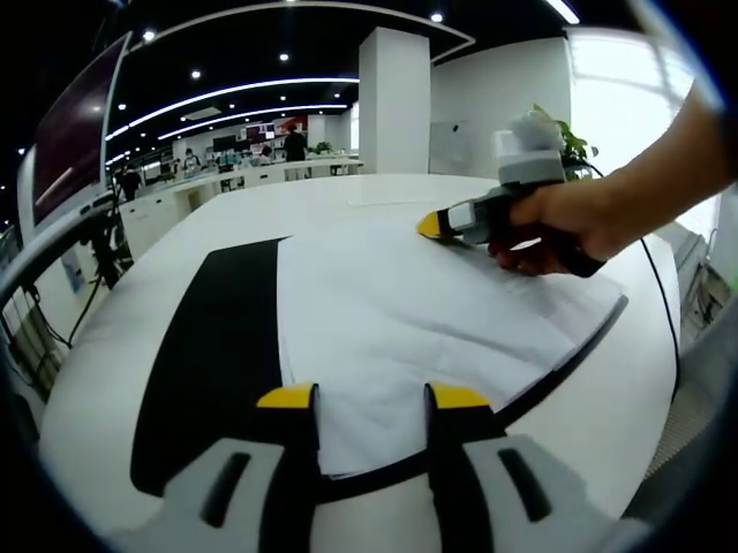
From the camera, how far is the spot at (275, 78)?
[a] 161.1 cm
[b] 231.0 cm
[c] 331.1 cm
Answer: [c] 331.1 cm
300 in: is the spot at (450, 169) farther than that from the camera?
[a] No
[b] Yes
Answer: [a] No
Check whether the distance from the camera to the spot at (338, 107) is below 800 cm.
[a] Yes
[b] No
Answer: [a] Yes
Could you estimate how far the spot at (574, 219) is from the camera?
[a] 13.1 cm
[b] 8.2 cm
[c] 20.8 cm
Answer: [a] 13.1 cm
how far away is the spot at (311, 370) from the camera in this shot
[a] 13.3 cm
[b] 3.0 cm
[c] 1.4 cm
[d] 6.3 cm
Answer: [a] 13.3 cm
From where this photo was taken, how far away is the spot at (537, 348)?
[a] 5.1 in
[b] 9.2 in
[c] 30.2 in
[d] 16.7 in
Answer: [a] 5.1 in
